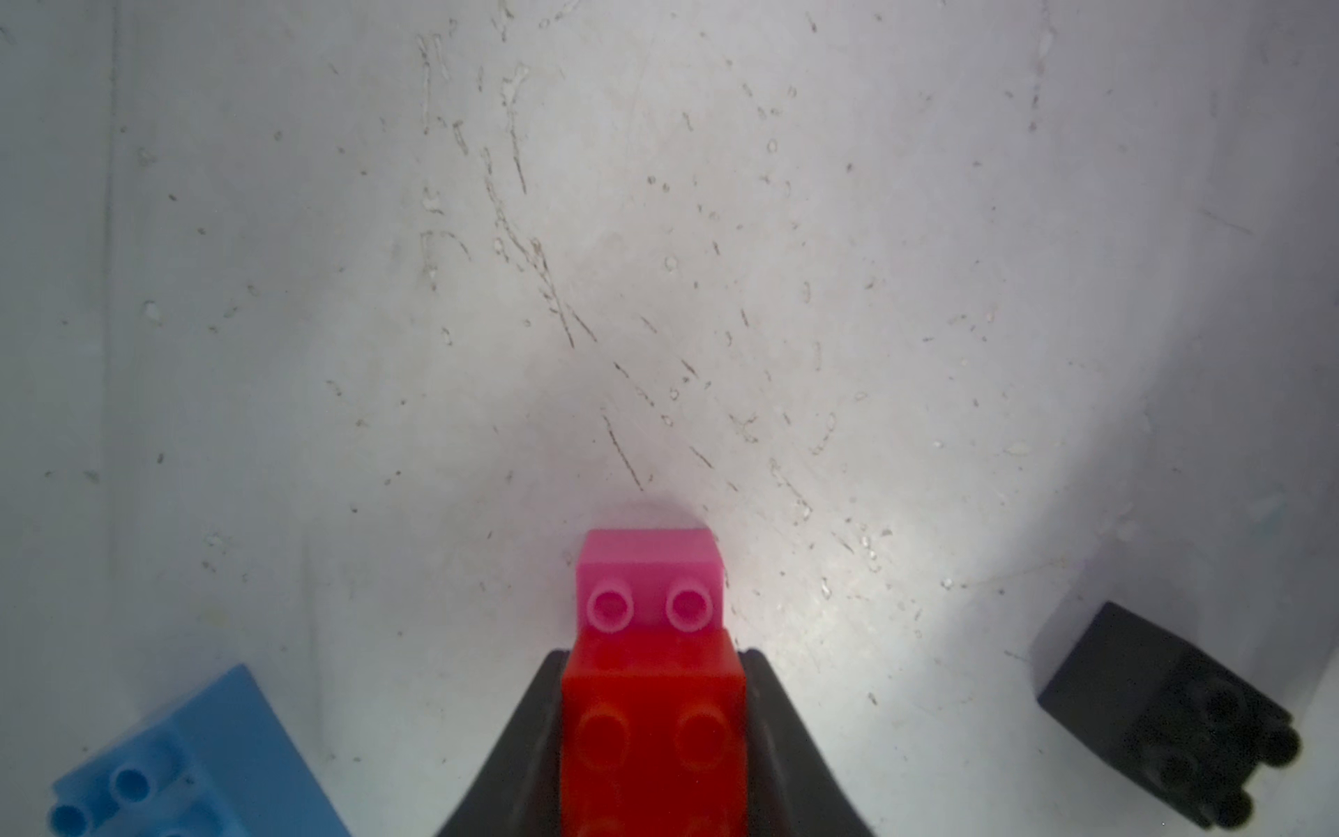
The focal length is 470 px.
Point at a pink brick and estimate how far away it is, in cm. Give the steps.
Pixel: (653, 570)
Endpoints: (577, 581), (722, 579)
Span in the image = sqrt((722 - 577)^2 + (581 - 579)^2) = 145 px
Actual span ≈ 3.0 cm
Distance from the camera = focal length * actual span / span in the image = 470 * 3.0 / 145 = 9.7 cm
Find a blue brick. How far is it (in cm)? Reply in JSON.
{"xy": [206, 774], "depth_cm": 10.2}
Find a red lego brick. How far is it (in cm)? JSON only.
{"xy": [653, 684], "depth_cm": 7.8}
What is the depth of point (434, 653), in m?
0.121
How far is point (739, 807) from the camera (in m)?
0.075
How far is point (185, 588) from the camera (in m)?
0.118
